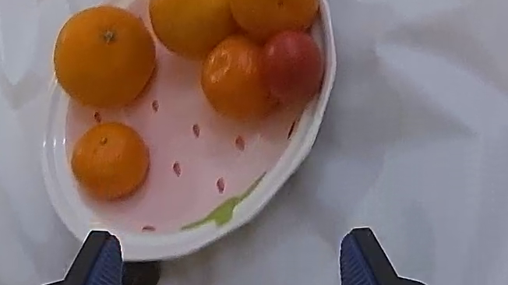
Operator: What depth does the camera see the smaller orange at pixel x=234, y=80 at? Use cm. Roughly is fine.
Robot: I'd estimate 23cm.
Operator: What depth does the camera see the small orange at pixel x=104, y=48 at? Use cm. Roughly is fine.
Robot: I'd estimate 27cm.
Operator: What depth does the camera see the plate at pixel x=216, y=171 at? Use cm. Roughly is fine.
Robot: I'd estimate 26cm.
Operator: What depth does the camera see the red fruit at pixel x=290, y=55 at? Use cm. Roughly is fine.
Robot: I'd estimate 21cm.
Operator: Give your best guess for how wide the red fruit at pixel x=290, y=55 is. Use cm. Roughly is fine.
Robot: Close to 3cm.
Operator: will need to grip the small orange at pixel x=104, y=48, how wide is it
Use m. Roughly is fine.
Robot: Roughly 0.06m.
